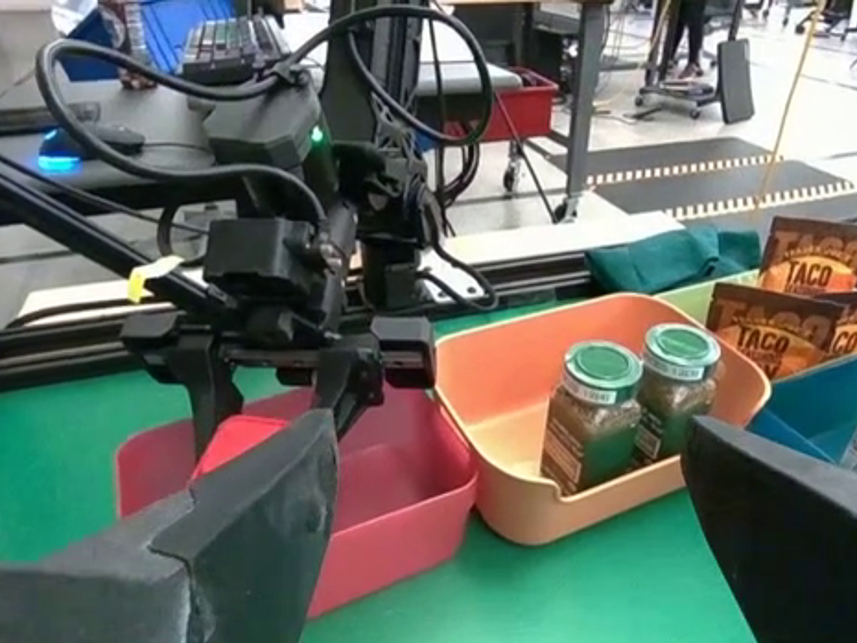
Given the green-lidded jar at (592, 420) and the blue tray at (810, 417), the object more distant from the gripper's fingertips is the blue tray.
The orange-brown sachet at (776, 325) sits, compared with the orange tray at (502, 358), to the right in the photo.
